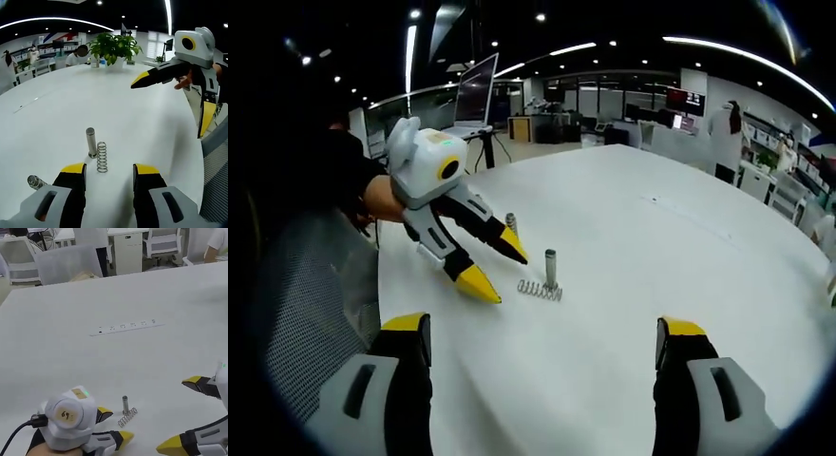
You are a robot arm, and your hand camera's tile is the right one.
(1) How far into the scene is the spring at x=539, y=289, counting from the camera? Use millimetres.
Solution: Estimated at 241 mm.
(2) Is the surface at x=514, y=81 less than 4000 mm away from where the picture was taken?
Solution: no
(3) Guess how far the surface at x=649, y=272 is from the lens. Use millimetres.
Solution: It's roughly 253 mm from the lens.
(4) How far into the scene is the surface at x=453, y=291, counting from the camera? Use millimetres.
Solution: 240 mm.
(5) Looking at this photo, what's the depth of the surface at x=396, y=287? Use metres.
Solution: 0.238 m, roughly.
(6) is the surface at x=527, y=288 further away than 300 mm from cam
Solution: no
